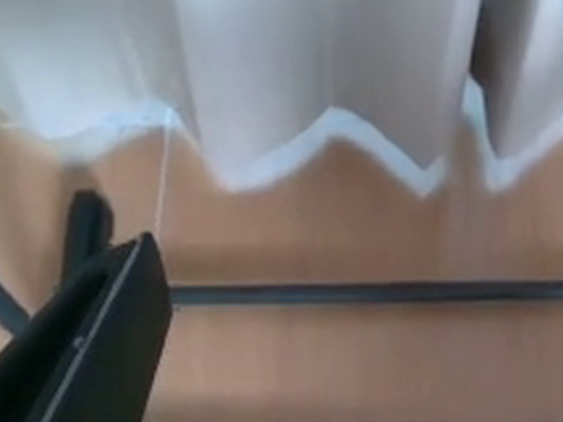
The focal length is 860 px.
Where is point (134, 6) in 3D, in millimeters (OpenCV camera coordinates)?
(-129, -186, 841)

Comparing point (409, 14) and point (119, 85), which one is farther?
point (119, 85)

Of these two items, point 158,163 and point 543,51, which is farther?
point 158,163

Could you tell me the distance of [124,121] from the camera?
100.1 centimetres

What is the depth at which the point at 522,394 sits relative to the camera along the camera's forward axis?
0.808 meters

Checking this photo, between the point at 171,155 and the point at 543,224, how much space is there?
1.380 feet

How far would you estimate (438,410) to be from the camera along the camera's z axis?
0.810 meters

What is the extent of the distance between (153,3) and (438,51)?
0.254 meters

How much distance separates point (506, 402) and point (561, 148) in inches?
12.51

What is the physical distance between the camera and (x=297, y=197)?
958 millimetres

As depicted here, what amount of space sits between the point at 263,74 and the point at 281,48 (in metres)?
0.033

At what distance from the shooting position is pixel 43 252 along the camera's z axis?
0.951m

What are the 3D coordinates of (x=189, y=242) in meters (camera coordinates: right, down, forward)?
(-0.093, 0.035, 0.939)

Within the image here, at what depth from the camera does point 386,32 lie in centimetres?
80.8

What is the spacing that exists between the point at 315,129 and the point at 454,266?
0.724 feet

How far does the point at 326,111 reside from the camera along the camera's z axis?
956mm

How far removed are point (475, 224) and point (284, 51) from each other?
0.272 m

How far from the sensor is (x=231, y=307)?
89.4 cm

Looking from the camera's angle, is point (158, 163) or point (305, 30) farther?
point (158, 163)

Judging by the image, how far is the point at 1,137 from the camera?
1032mm

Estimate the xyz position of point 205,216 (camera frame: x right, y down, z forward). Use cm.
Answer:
(-7.7, 0.7, 95.6)
